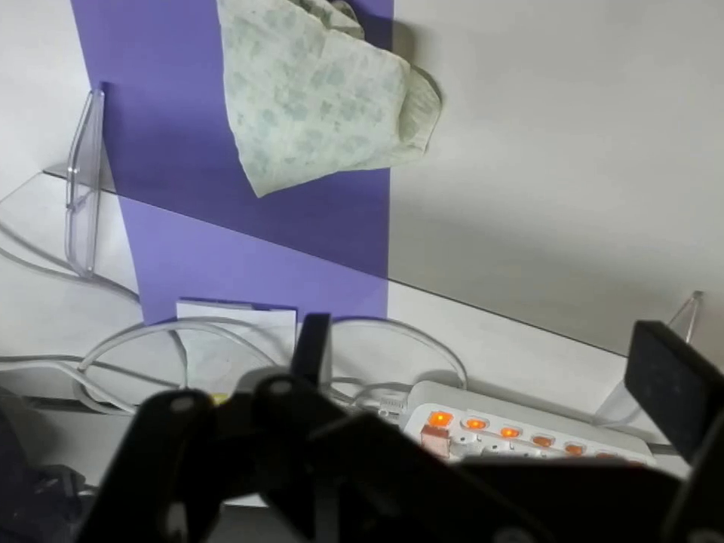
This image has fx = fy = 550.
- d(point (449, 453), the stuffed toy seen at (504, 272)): Not in the image
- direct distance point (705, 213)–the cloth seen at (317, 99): 390 millimeters
